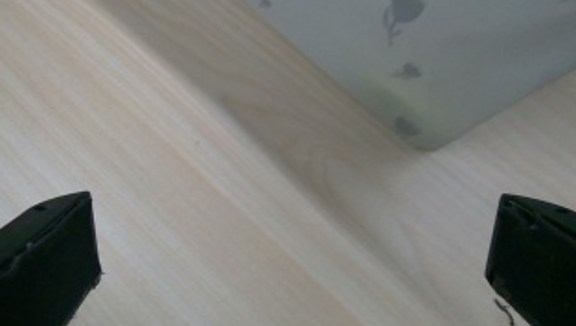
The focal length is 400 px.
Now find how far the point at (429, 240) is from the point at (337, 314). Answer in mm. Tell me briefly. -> Roughly 81mm.
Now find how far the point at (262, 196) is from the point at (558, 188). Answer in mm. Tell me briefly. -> Roughly 207mm.
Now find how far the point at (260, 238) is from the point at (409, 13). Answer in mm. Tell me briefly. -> Roughly 167mm.
